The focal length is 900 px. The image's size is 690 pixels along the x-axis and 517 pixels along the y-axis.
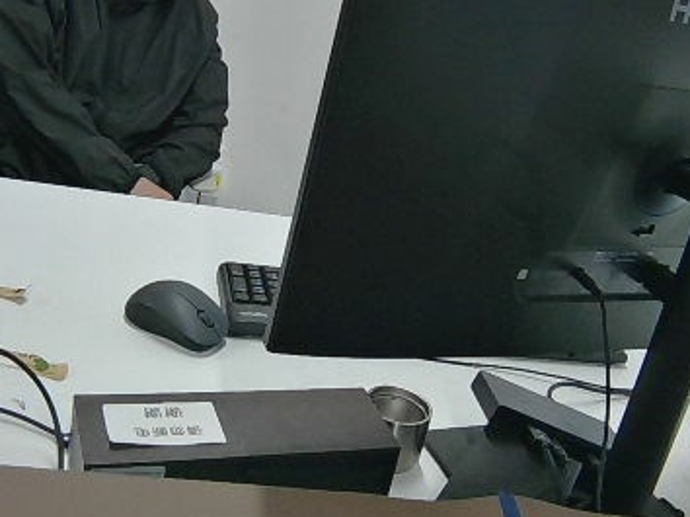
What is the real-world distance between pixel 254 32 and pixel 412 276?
6.000 feet

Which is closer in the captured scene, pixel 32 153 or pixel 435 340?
pixel 435 340

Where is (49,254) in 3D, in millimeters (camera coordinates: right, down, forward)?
(-318, -4, 965)

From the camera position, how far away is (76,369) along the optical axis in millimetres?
782

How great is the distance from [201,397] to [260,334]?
0.235m

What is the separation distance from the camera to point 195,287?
0.889m

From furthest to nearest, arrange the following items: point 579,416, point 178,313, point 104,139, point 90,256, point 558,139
point 104,139
point 90,256
point 178,313
point 579,416
point 558,139

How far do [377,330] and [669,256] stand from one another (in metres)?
0.237

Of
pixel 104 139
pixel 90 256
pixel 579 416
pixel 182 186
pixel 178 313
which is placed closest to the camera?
pixel 579 416

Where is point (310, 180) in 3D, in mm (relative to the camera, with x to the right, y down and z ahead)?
(-21, -48, 554)

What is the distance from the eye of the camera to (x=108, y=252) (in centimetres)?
99.8

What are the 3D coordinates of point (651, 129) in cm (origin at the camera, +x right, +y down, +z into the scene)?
(20.7, -8.7, 61.6)

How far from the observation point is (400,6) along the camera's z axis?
510mm

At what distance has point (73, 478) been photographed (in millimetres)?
502

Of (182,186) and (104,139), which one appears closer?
(104,139)

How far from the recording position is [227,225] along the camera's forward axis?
1.133 m

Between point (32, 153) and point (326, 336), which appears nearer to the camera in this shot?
point (326, 336)

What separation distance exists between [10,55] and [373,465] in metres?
1.102

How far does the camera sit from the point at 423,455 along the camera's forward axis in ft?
2.516

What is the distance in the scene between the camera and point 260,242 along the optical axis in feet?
3.615

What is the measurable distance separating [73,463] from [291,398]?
16.7 cm

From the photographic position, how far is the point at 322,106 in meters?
0.534

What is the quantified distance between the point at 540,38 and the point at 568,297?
0.208m
